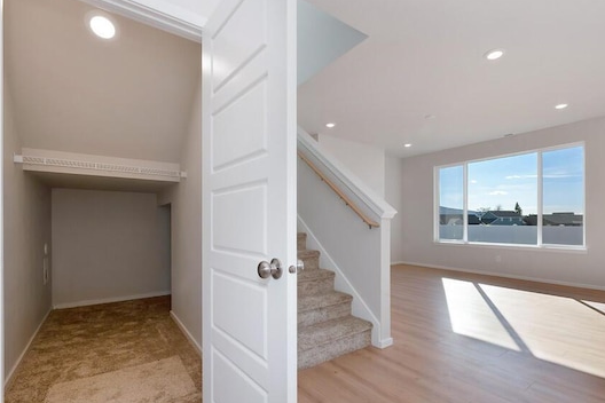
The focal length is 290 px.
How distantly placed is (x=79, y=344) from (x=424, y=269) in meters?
5.88

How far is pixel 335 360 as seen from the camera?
226 cm

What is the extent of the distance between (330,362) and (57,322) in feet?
11.1

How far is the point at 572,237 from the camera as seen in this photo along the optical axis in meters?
4.60

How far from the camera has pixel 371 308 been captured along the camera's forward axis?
8.43 ft

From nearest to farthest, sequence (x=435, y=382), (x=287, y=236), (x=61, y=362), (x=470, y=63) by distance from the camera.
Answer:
1. (x=287, y=236)
2. (x=435, y=382)
3. (x=61, y=362)
4. (x=470, y=63)

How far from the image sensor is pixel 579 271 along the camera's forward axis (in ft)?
14.5

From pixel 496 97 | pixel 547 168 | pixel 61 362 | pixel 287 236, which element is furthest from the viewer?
pixel 547 168

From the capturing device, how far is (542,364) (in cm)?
206

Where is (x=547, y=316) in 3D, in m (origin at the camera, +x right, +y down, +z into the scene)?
(2.74, 1.29, 3.06)

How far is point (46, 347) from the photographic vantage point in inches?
108

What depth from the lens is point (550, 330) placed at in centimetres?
268

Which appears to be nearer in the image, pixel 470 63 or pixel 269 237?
pixel 269 237

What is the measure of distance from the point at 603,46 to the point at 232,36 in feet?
11.1

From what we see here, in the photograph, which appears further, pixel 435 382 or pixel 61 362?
pixel 61 362

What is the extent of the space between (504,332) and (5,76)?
459cm

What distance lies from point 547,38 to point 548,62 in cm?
49

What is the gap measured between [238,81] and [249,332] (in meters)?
1.07

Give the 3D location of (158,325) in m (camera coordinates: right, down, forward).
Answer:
(-1.63, 1.43, 3.33)

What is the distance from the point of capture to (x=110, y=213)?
4657mm

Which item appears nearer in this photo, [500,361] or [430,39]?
[500,361]

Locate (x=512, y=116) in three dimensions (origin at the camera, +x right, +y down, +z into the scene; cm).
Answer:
(322, -129, 439)

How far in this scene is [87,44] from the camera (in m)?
2.24
